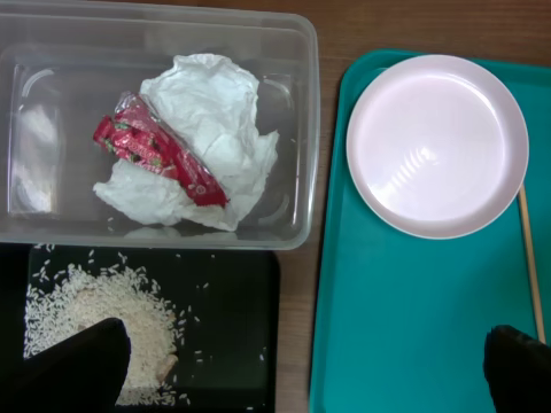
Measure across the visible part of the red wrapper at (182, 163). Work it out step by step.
Real span ≈ 11.7 cm
Endpoints: (113, 117), (220, 188)
Span in pixels = √((220 - 113)² + (188 - 117)²) = 128 px
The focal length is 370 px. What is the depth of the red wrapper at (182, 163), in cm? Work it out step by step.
Depth = focal length · real span / span in pixels = 370 · 11.7 / 128 = 33.8 cm
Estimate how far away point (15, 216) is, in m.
0.373
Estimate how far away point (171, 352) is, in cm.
38.0
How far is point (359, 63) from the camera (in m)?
0.384
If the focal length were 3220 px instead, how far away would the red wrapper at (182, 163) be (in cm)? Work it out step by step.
Depth = focal length · real span / span in pixels = 3220 · 11.7 / 128 = 294.3 cm
